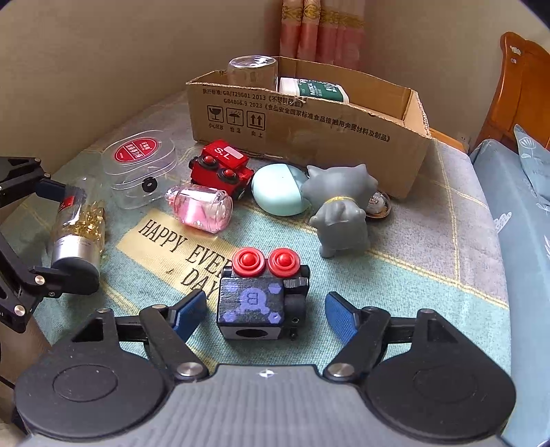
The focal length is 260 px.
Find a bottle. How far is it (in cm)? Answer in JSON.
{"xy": [205, 208], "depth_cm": 18.2}
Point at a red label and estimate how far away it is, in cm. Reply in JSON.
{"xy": [140, 148], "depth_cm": 20.9}
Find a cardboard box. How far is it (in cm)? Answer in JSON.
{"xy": [382, 131], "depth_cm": 18.7}
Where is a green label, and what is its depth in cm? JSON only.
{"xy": [316, 89], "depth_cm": 26.9}
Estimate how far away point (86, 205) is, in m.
0.164
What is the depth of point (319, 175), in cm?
19.3
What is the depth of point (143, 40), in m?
0.302
